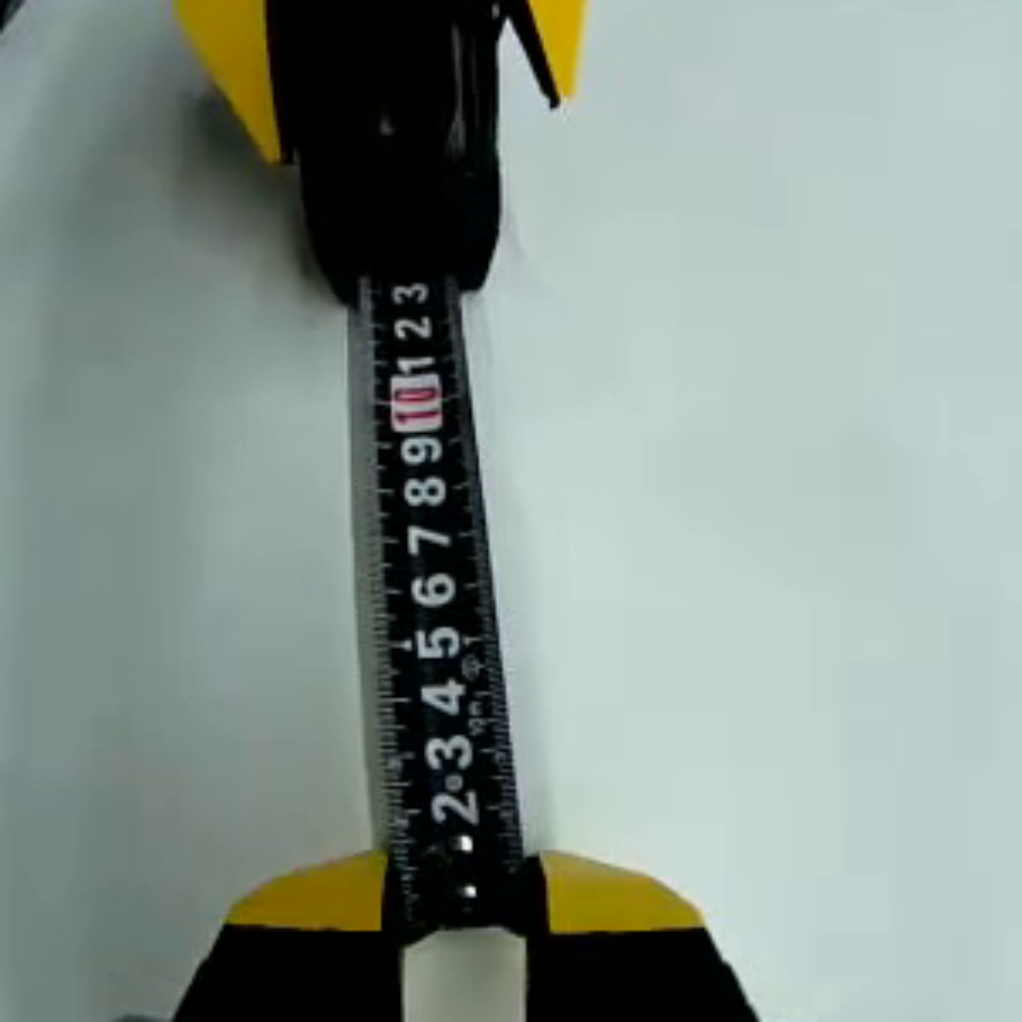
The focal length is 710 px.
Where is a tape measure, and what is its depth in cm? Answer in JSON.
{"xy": [436, 676], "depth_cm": 12.7}
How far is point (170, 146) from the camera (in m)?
0.193
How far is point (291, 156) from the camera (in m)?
0.145
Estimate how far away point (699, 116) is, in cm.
19.7
